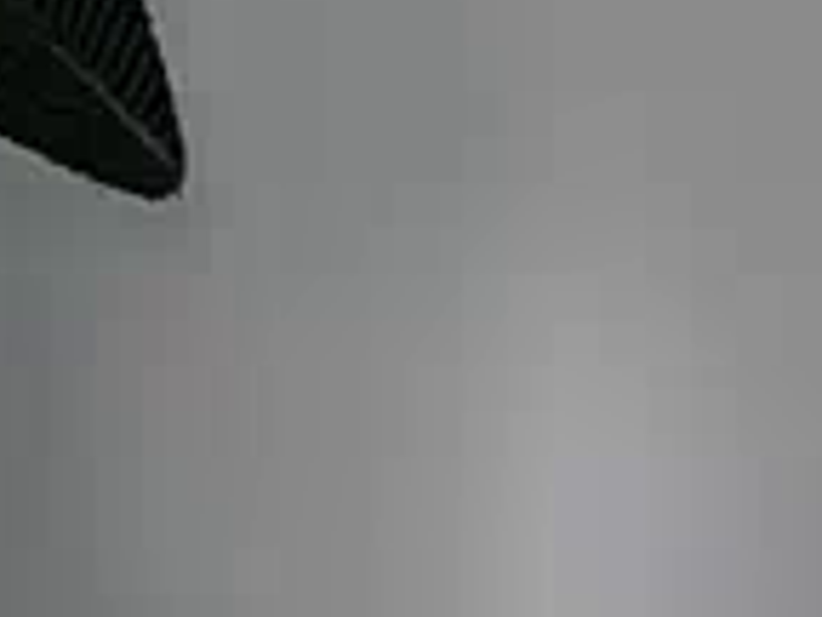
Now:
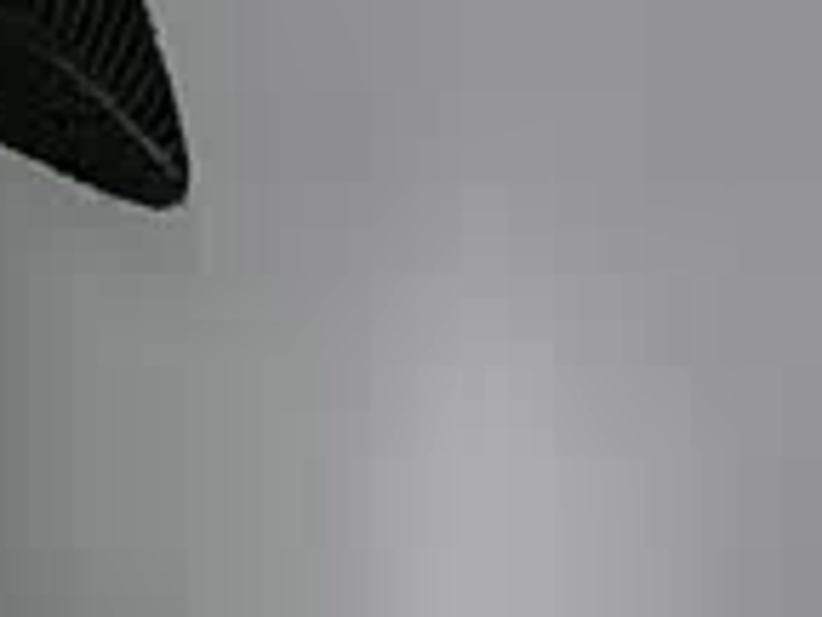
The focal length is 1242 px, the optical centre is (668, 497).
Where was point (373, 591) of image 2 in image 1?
[415, 563]
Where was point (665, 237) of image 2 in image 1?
[735, 181]
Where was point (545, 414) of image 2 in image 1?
[602, 374]
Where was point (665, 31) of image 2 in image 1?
out of view
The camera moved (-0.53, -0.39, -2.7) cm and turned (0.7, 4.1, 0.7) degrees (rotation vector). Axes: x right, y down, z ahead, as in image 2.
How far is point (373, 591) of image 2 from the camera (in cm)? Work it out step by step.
Same point in image 1: (415, 563)
Lens distortion: small
Without the rotation = (415, 563) rotated by (-0.7, -4.1, -0.7) degrees = (322, 583)
Disparity in x = 322 - 373 = -51 px
Pixels from centre = 322 - 668 = -346 px
Depth = (focal length * move right - pixels from centre * move ahead) / disparity = (1242 * (-0.53) - (-346) * (-2.7)) / (-51) = (-658.26 - 934.2) / (-51) = -1592.46 / (-51) = 31.2 cm
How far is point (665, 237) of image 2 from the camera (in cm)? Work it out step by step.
Same point in image 1: (735, 181)
Lens distortion: small
Without the rotation = (735, 181) rotated by (-0.7, -4.1, -0.7) degrees = (642, 197)
Disparity in y = 197 - 237 = -40 px
Pixels from centre = 197 - 497 = -300 px
Depth = (focal length * move down - pixels from centre * move ahead) / disparity = (1242 * (-0.39) - (-300) * (-2.7)) / (-40) = (-484.38 - 810) / (-40) = -1294.38 / (-40) = 32.4 cm
